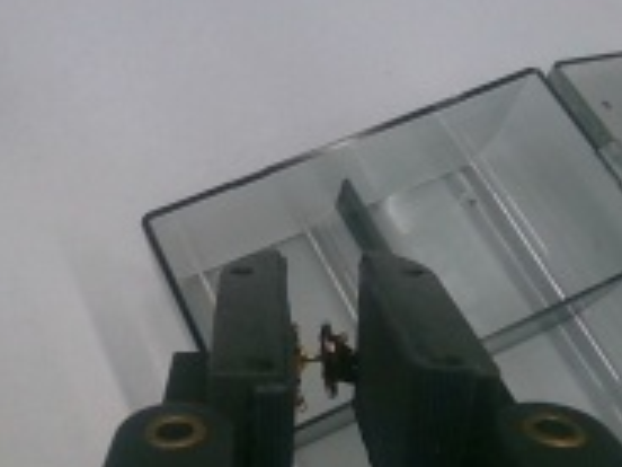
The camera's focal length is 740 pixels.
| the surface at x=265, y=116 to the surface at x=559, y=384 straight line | 129 millimetres |
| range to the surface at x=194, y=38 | 272 millimetres |
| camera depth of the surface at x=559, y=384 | 223 millimetres |
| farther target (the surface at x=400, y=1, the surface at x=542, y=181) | the surface at x=400, y=1 |
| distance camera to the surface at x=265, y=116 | 260 millimetres |
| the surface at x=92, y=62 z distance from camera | 262 millimetres |
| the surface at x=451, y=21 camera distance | 289 millimetres |
